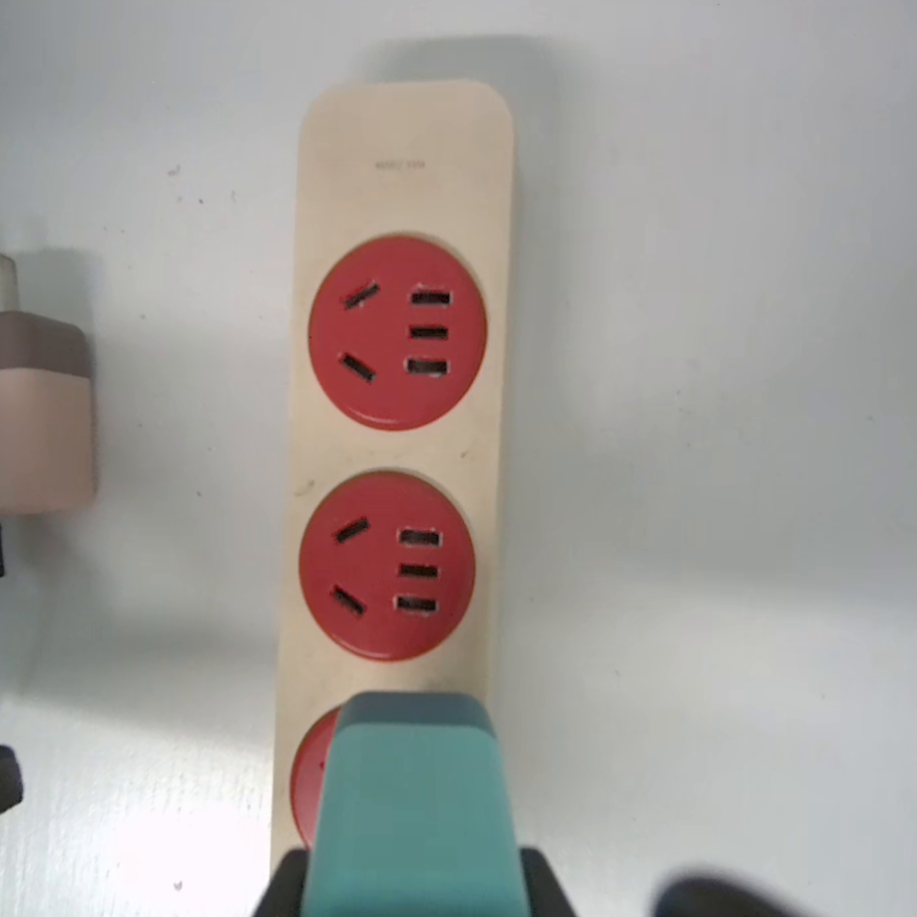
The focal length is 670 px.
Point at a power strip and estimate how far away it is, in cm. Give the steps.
Position in the image: (401, 248)
Endpoints: (289, 467), (499, 475)
Size in the image = √((499 - 289)² + (475 - 467)²) = 210 px
Real size ≈ 4.5 cm
Depth = focal length · real size / size in the image = 670 · 4.5 / 210 = 14.4 cm
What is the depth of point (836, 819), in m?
0.154
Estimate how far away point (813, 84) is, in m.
0.151
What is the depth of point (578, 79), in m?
0.159
